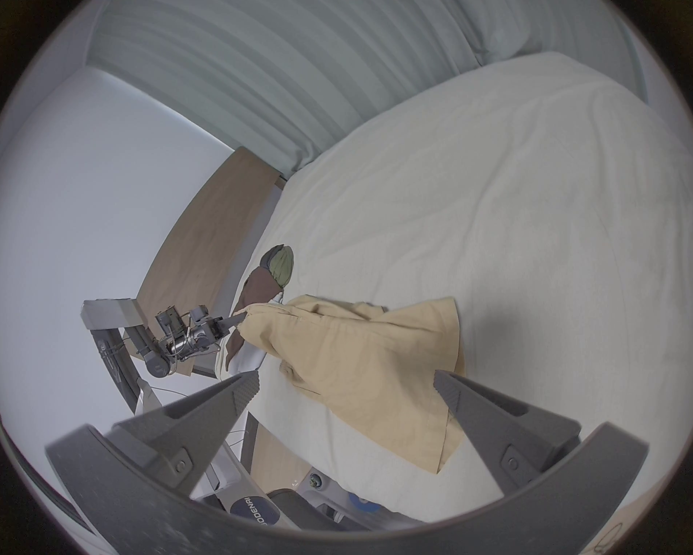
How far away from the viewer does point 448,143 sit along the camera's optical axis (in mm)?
391

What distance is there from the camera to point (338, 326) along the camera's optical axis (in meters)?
0.29

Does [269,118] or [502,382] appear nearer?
[502,382]

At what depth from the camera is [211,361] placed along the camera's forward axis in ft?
2.71

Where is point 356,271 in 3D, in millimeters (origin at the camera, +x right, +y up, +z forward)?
(22, 13, 415)

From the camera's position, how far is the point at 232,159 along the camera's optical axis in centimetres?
106.7

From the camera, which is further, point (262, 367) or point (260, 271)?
point (260, 271)

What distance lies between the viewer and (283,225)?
2.980 feet

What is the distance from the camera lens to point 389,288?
33.6cm

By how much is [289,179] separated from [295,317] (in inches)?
52.54

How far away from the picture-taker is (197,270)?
85.7 centimetres

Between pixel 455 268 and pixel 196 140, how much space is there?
1.71 metres

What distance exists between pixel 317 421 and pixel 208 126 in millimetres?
1751

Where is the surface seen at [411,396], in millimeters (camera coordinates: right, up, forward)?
(74, -135, 187)

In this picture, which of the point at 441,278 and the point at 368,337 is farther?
the point at 441,278

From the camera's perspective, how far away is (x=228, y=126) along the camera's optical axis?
945 millimetres

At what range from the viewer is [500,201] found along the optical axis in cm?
24.6

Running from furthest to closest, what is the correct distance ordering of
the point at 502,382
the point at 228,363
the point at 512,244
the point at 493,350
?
the point at 228,363
the point at 512,244
the point at 493,350
the point at 502,382

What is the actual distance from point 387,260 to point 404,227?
0.08 m

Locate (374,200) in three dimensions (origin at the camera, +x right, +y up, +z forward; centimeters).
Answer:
(7.5, 20.7, 48.6)

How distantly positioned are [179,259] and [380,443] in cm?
115.5

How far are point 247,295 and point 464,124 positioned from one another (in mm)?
924

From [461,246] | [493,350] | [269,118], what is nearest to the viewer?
[493,350]
